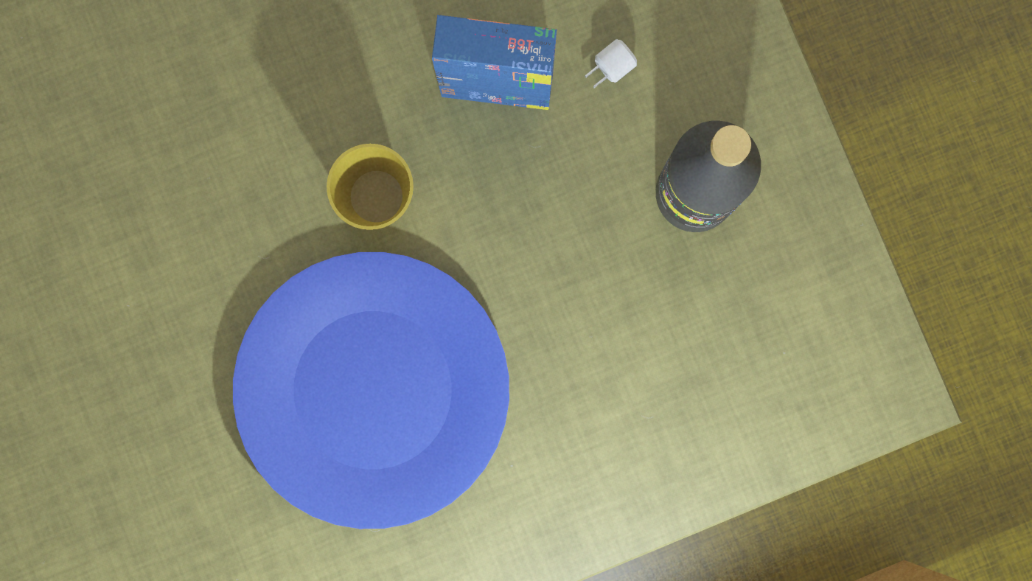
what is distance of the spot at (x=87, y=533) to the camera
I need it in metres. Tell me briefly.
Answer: Roughly 1.70m.
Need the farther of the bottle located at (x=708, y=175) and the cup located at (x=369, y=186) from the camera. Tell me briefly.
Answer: Farther: the cup
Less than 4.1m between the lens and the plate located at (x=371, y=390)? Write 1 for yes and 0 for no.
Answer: 1
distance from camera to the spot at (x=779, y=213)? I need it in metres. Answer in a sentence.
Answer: I'd say 1.72m.
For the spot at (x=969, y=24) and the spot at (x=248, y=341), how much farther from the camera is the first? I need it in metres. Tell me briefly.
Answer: Something like 0.73m.
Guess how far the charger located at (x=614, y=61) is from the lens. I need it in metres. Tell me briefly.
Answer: Roughly 1.70m from the viewpoint.
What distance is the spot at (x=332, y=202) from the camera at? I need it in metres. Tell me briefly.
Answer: 1.64m, roughly.
